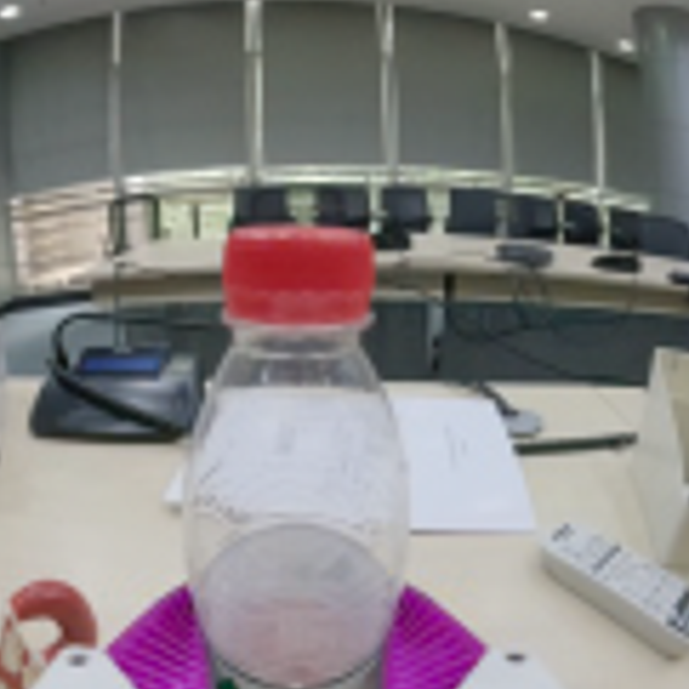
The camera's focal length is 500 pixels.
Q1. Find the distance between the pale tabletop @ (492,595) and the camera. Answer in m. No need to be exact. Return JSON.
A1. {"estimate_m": 0.3}

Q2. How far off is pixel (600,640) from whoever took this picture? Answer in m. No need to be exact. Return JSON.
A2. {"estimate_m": 0.2}

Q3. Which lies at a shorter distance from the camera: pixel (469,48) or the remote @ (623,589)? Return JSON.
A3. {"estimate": "remote @ (623,589)"}

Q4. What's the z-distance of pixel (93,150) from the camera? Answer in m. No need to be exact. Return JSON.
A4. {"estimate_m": 4.2}

